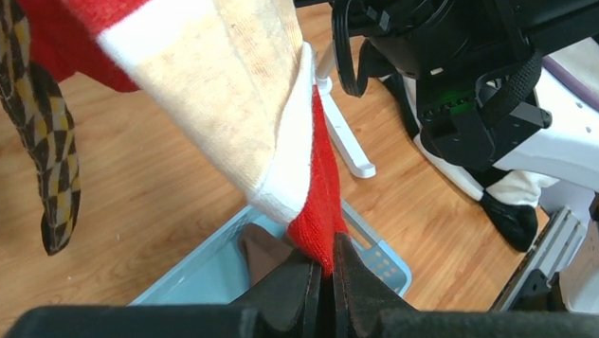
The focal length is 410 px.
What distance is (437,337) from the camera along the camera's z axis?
0.102 ft

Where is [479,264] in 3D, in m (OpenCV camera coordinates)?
(0.309, 0.164, 0.676)

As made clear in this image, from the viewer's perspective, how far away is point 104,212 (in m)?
0.497

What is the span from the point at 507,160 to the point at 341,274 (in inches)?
8.63

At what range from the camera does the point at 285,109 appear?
101 millimetres

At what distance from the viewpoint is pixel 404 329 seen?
32 mm

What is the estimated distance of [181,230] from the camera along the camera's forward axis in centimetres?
52.0

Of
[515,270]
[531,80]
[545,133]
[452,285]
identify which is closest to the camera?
[531,80]

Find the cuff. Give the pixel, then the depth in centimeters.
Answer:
(231, 96), 8.7 centimeters

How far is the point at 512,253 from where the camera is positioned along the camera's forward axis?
720mm

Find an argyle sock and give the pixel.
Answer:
[50,143]

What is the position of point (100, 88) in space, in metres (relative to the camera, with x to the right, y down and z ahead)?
(-0.266, -0.108, 0.570)

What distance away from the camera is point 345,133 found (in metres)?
0.675

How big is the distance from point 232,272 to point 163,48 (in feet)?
1.527

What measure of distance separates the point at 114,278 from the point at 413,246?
0.429m

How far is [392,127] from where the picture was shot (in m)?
0.754

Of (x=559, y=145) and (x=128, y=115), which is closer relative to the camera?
(x=559, y=145)

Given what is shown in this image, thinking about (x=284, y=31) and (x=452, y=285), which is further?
(x=452, y=285)

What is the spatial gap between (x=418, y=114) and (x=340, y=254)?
0.490ft
